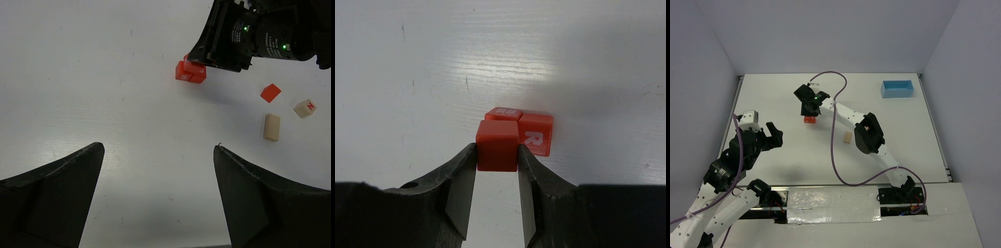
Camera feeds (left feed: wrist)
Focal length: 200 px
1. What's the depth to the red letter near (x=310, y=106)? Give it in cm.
Approximately 48.2 centimeters.
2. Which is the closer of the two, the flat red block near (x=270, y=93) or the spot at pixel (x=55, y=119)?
I'd say the spot at pixel (x=55, y=119).
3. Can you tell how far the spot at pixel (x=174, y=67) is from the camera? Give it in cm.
Close to 44.6 centimeters.
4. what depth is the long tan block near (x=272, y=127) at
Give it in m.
Roughly 0.459 meters.
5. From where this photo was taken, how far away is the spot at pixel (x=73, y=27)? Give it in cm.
That's 41.1 centimeters.
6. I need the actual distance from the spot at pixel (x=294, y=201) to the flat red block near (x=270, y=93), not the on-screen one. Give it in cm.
Close to 48.5 centimeters.
